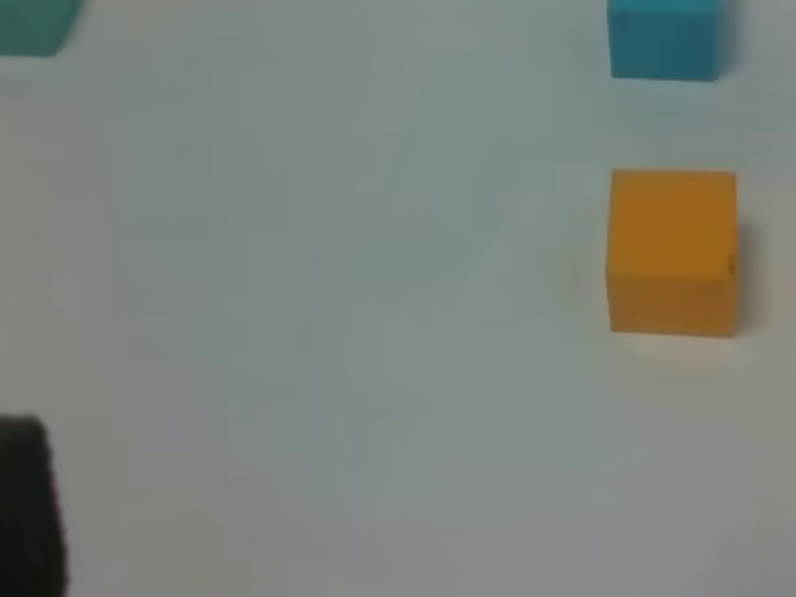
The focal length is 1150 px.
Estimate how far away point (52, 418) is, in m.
0.390
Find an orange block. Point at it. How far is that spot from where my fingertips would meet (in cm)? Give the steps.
Where the fingertips would meet: pixel (475, 465), depth ≈ 12.0 cm
Orange block: pixel (670, 272), depth ≈ 34.8 cm
Ahead = object depth - fingertip depth = 34.8 - 12.0 = 22.8 cm
Right of the fingertips ≈ 6.8 cm
Down from the fingertips ≈ 0.0 cm
Distance = sqrt(ahead^2 + right^2 + down^2) = sqrt(22.8^2 + 6.8^2 + 0.0^2) = 23.8 cm
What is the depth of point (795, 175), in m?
0.398
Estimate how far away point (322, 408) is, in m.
0.375
